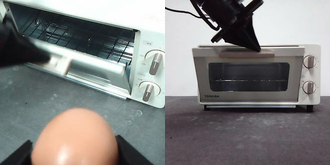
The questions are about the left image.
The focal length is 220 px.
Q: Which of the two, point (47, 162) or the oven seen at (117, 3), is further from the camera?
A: the oven seen at (117, 3)
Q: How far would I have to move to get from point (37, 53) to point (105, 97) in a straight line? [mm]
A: around 198 millimetres
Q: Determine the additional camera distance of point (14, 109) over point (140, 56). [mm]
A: around 135 millimetres
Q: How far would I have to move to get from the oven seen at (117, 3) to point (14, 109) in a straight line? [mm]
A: around 310 millimetres
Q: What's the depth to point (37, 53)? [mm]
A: around 361 millimetres
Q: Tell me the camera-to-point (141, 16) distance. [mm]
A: around 331 millimetres
